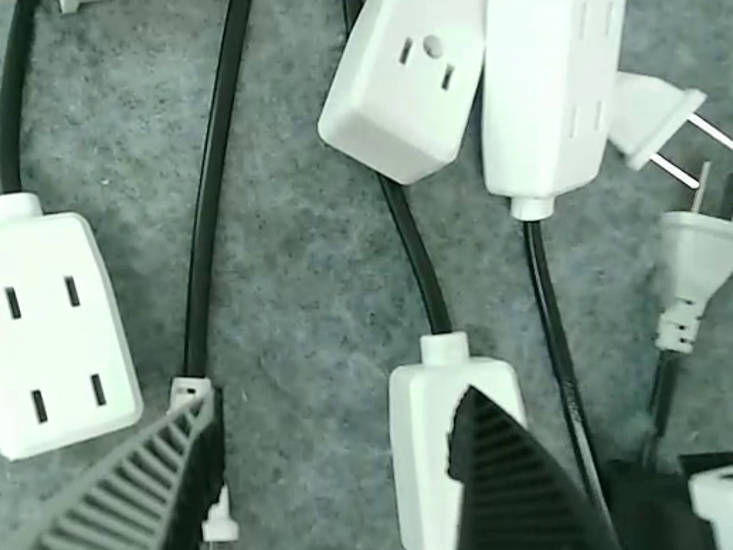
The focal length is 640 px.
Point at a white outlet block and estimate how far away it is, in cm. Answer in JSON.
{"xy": [47, 330], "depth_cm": 13.4}
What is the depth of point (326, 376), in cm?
16.9
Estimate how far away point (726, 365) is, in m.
0.190
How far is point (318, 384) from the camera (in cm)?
16.9
